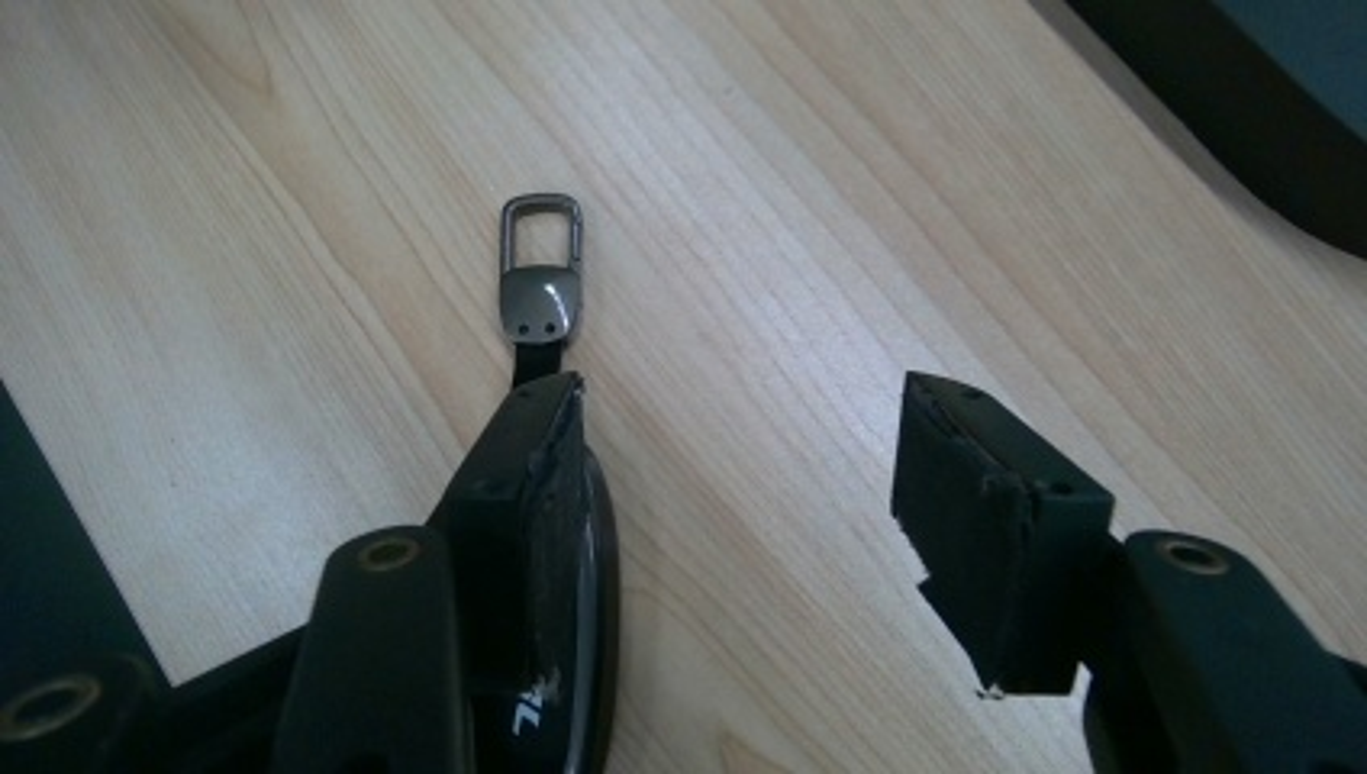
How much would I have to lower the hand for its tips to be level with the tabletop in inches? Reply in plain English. The tool tip's height over the tabletop is 3in.
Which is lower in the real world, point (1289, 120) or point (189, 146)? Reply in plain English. Of point (1289, 120) and point (189, 146), point (189, 146) is lower.
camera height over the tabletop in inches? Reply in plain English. The lens's height over the tabletop is 7in.
